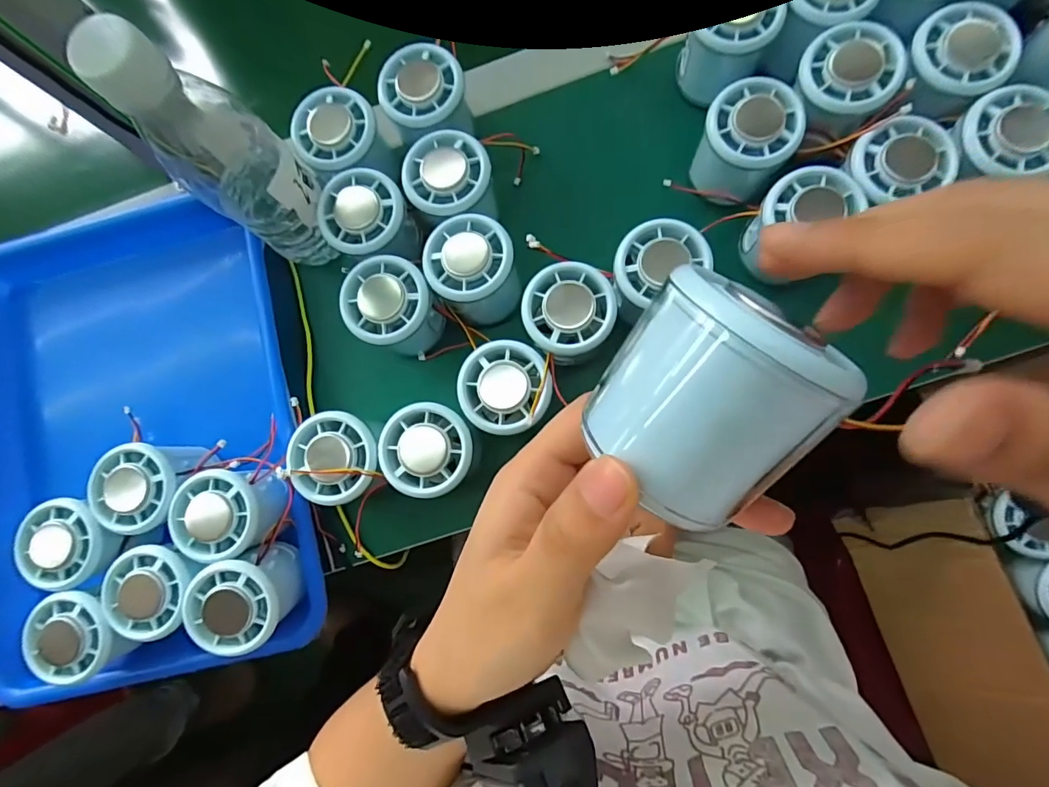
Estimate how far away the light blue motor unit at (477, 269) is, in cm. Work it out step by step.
Edge pixels: (471, 213), (471, 324)
Actual size ≈ 7.6 cm
Size in the image = 324 - 213 = 111 px
Focal length ≈ 470 px
Distance from the camera = focal length · actual size / size in the image = 470 · 7.6 / 111 = 32.2 cm
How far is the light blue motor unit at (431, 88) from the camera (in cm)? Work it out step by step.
Edge pixels: (411, 44), (428, 133)
Actual size ≈ 6.4 cm
Size in the image = √((428 - 411)² + (133 - 44)²) = 91 px
Distance from the camera = focal length · actual size / size in the image = 470 · 6.4 / 91 = 33.1 cm
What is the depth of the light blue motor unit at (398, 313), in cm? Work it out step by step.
Edge pixels: (341, 317), (444, 317)
Actual size ≈ 7.1 cm
Size in the image = 444 - 341 = 103 px
Distance from the camera = focal length · actual size / size in the image = 470 · 7.1 / 103 = 32.4 cm
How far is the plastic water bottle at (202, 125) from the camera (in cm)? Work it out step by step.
Edge pixels: (70, 32), (339, 254)
Actual size ≈ 20.9 cm
Size in the image = √((339 - 70)² + (254 - 32)²) = 349 px
Distance from the camera = focal length · actual size / size in the image = 470 · 20.9 / 349 = 28.1 cm
